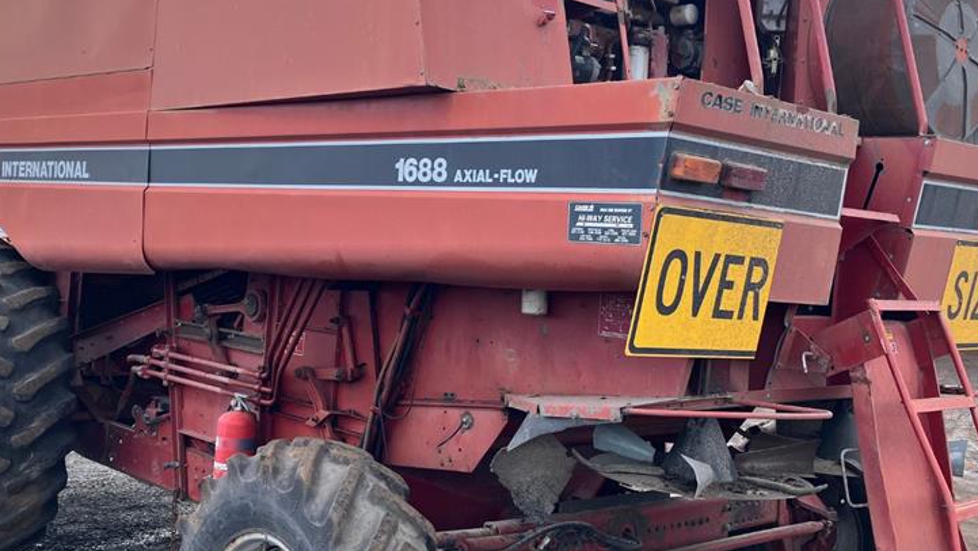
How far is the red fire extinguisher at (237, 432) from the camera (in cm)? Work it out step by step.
Edge pixels: (234, 396), (224, 474)
Physical size ≈ 30.0 cm
Size in the image = √((234 − 224)² + (474 − 396)²) = 79 px
Focal length ≈ 1140 px
Depth = focal length × physical size / size in the image = 1140 × 30.0 / 79 = 432.9 cm
